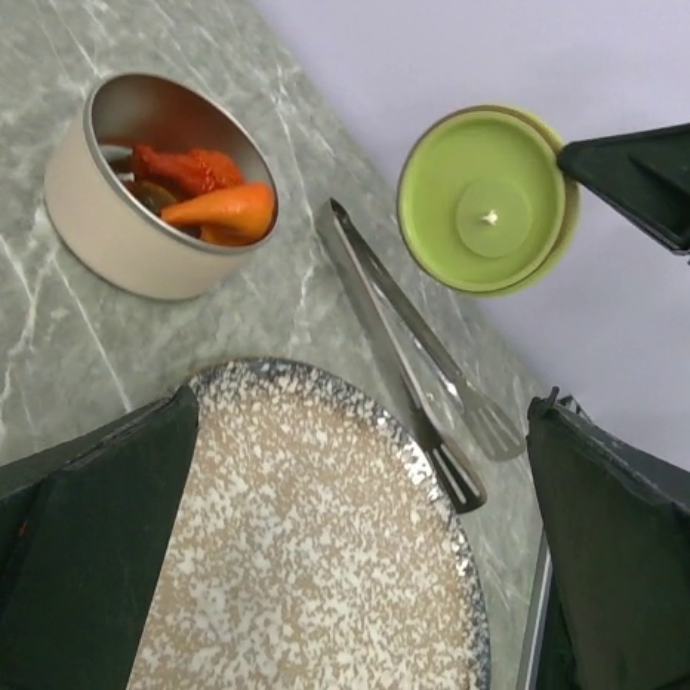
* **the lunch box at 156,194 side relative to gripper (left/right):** Left
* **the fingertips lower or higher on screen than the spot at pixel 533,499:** Higher
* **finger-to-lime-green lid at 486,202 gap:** 22.3 centimeters
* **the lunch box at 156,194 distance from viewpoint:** 29.9 centimeters
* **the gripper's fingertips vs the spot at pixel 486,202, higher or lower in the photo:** Lower
